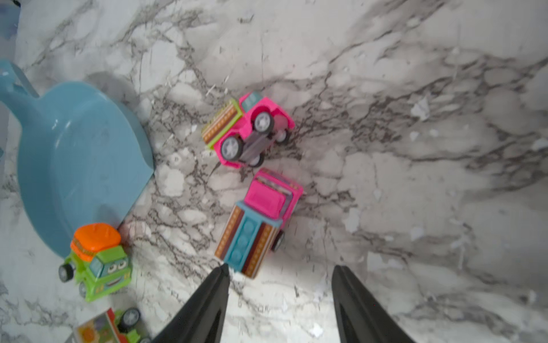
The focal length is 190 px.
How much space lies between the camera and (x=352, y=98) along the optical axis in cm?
11.3

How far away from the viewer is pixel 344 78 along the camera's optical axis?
0.376ft

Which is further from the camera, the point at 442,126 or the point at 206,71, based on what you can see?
the point at 206,71

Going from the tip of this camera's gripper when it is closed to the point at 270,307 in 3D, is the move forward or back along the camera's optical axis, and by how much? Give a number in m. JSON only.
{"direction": "forward", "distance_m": 0.026}

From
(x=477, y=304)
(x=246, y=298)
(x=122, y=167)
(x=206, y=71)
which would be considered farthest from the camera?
(x=122, y=167)

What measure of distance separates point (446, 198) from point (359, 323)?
2.81 inches

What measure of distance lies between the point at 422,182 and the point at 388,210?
0.02 m

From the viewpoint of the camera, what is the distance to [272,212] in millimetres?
96

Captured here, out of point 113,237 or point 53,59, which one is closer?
point 113,237

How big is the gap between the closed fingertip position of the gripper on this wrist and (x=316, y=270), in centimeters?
3.0

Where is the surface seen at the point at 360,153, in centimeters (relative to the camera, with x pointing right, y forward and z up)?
(4.8, 10.9, 0.9)

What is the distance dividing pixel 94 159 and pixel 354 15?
9.51 inches

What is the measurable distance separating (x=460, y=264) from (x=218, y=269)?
0.12 m

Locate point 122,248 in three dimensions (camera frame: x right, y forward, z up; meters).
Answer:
(-0.125, 0.156, -0.060)

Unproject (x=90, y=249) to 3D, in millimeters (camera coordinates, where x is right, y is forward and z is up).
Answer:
(-136, 140, -54)

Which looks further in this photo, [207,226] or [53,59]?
[53,59]

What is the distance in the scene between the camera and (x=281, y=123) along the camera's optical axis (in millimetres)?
108

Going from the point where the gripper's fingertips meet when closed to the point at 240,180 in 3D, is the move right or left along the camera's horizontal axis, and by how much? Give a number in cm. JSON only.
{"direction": "left", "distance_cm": 2.5}

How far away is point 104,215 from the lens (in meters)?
0.17

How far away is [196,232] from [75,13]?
0.892 feet

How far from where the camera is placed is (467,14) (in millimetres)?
97

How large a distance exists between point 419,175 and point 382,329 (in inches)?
2.83

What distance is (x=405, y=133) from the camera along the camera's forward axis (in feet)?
0.34

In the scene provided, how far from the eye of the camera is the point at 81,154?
0.19 m

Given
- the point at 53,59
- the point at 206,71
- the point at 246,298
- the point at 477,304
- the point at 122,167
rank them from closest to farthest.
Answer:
the point at 477,304, the point at 246,298, the point at 206,71, the point at 122,167, the point at 53,59

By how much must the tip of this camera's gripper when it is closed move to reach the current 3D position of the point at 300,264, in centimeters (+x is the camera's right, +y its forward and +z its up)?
(1.4, 2.2, -0.3)

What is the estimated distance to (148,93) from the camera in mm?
168
